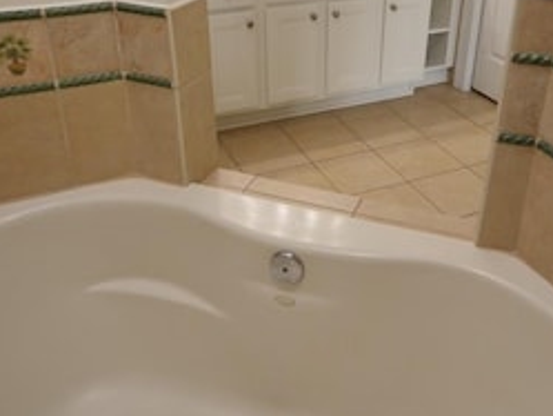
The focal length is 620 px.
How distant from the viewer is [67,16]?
52.7 inches

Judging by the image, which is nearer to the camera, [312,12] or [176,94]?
[176,94]

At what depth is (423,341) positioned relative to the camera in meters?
1.36

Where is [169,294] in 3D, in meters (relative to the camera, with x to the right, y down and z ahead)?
(-0.25, 0.20, 1.57)

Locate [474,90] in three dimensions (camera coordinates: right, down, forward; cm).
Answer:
(95, -56, 283)

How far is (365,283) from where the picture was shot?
136cm

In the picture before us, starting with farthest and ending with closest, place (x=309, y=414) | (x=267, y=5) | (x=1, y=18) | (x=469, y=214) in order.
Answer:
(x=267, y=5), (x=469, y=214), (x=309, y=414), (x=1, y=18)

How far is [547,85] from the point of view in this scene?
3.54ft

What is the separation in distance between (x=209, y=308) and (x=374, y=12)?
1.56 metres

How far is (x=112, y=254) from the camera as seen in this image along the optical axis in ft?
5.10

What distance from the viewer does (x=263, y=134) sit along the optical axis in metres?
2.53

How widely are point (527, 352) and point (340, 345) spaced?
42 cm

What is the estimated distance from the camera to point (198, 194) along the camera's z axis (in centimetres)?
153

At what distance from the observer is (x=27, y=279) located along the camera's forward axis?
1.49 m

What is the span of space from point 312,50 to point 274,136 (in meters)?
0.39

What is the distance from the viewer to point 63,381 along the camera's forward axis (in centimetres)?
158

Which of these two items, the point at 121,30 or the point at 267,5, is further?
the point at 267,5

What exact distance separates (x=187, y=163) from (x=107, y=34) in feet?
1.15

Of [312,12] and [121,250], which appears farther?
[312,12]

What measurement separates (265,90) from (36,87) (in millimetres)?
1214

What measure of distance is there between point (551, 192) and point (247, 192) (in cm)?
71

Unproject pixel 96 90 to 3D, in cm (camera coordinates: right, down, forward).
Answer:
(-41, -28, 145)

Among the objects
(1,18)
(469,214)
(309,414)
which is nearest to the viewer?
(1,18)
